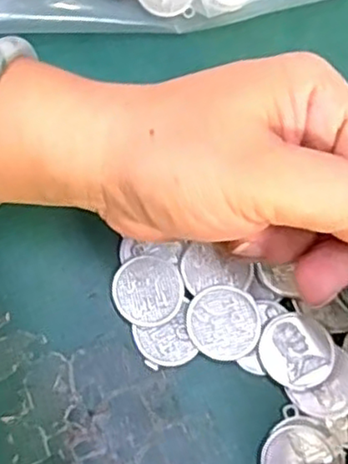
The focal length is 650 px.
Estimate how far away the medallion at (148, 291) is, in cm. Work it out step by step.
Opposite edges: (111, 291), (184, 291)
Real span ≈ 3.1 cm
Span in the image = 184 - 111 = 73 px
Depth = focal length * real span / span in the image = 650 * 3.1 / 73 = 27.6 cm
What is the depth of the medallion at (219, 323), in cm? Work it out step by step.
Opposite edges: (223, 285), (223, 361)
Real span ≈ 3.1 cm
Span in the image = 361 - 285 = 76 px
Depth = focal length * real span / span in the image = 650 * 3.1 / 76 = 26.5 cm
